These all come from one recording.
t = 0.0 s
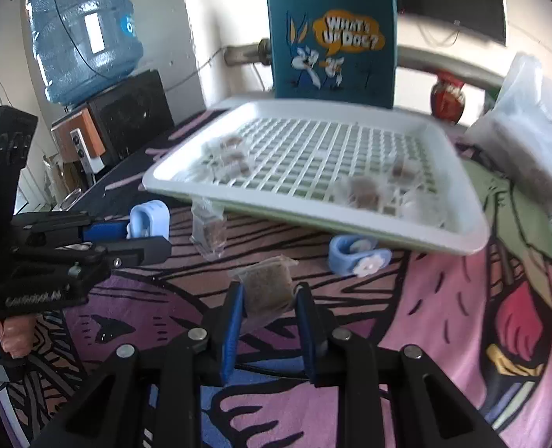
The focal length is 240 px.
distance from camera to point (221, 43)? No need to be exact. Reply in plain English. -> 487 mm or so.
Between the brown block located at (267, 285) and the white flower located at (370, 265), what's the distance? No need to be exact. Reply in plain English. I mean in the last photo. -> Close to 73 mm.
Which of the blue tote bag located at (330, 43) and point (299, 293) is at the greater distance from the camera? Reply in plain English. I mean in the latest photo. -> Probably the blue tote bag located at (330, 43).
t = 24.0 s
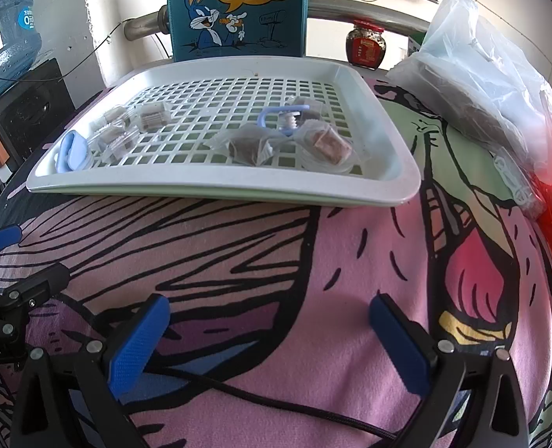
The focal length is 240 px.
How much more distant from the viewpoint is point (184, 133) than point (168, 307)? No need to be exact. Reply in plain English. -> by 80 mm
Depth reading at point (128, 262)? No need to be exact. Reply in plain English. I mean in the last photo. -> 124 mm from the camera.
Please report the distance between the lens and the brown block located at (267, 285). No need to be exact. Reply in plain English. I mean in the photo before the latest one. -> It's about 119 mm away.
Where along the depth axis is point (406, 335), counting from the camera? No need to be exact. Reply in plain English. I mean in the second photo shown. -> Roughly 71 mm.
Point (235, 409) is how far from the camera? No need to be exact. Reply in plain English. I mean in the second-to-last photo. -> Maybe 101 mm.
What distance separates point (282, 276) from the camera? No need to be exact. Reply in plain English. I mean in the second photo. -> Estimated at 122 mm.
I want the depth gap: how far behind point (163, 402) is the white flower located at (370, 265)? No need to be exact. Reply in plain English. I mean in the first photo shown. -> About 104 mm.
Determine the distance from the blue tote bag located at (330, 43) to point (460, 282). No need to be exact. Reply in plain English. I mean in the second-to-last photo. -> They're about 458 mm apart.
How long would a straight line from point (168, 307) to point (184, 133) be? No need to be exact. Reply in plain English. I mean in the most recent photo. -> About 145 mm apart.
